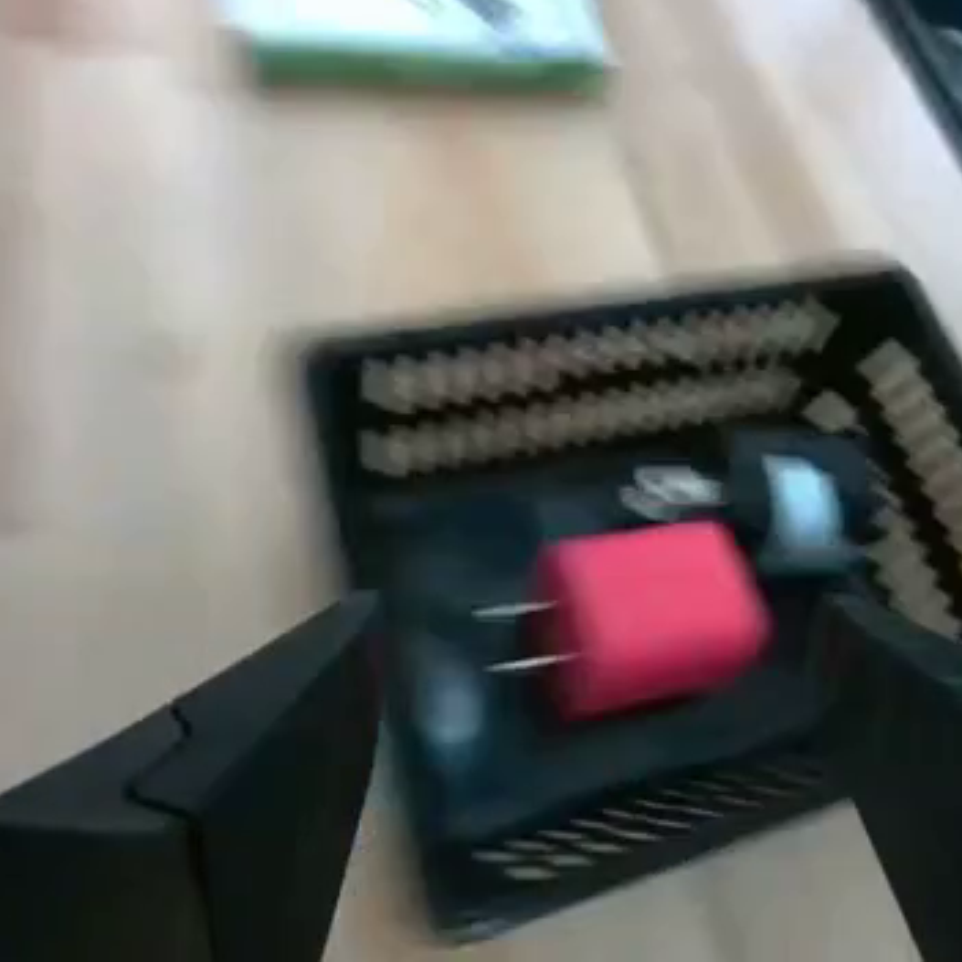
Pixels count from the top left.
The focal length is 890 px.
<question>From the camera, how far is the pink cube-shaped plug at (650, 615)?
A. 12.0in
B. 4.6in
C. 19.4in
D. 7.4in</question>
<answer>D</answer>
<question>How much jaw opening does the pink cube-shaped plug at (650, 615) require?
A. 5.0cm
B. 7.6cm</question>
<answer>A</answer>
